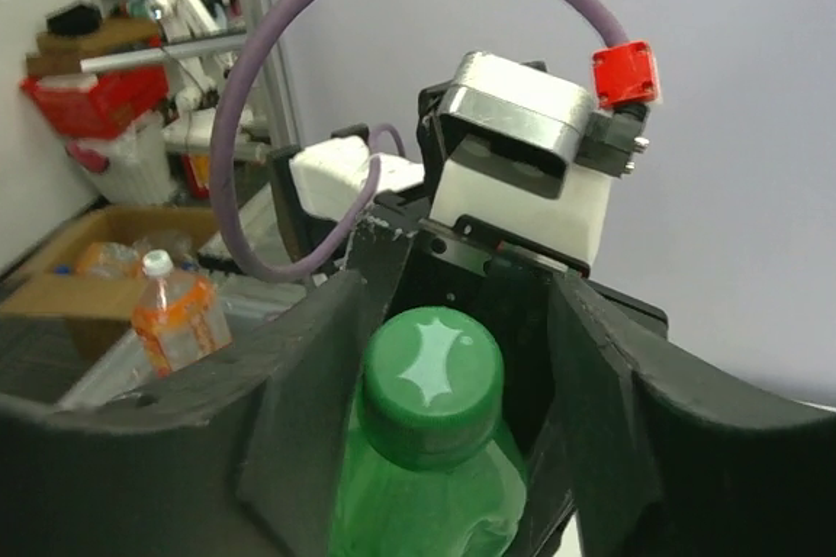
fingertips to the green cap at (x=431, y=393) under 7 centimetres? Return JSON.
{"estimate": true}
